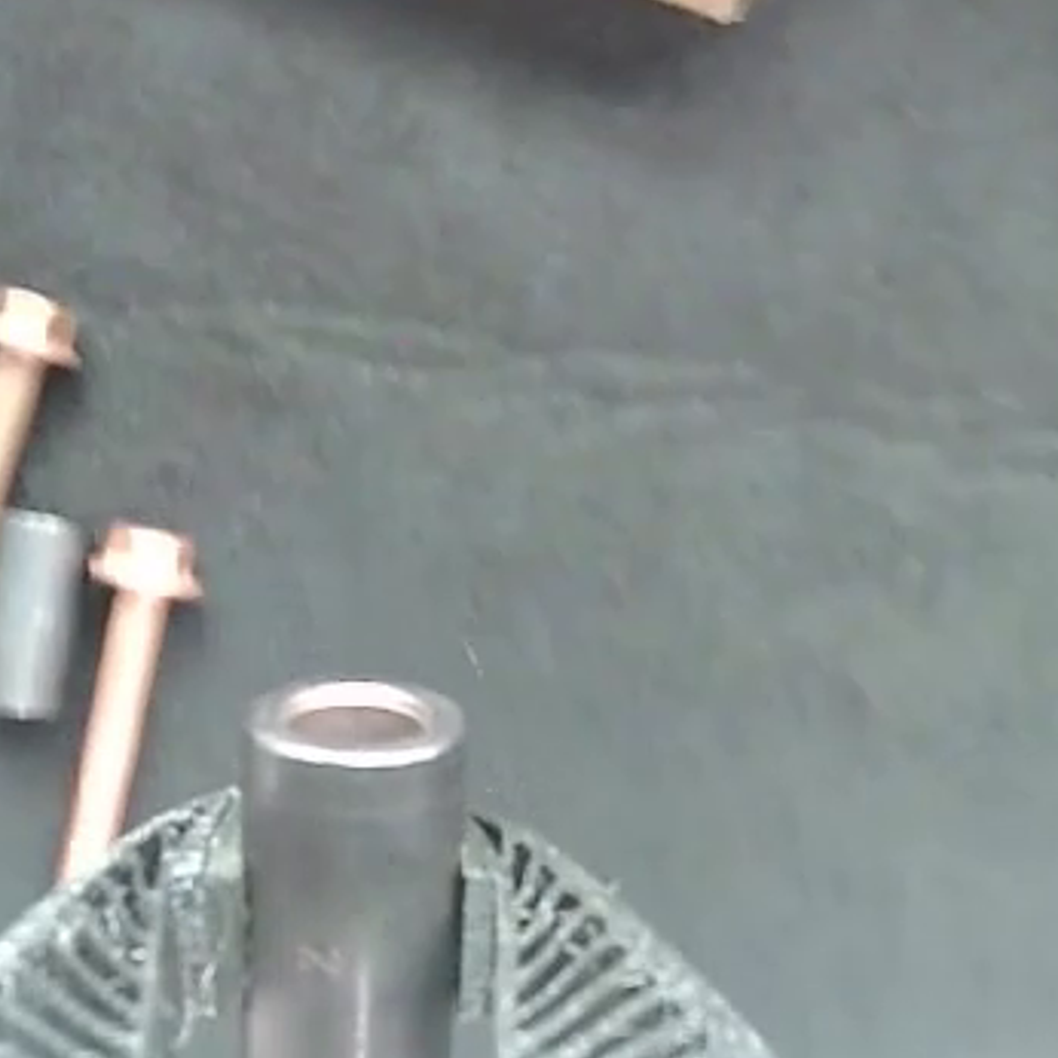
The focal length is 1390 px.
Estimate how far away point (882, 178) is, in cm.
25.5
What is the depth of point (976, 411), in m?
0.251
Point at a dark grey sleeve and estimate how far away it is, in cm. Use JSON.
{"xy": [353, 924], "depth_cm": 11.4}
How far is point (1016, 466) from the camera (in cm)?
25.0
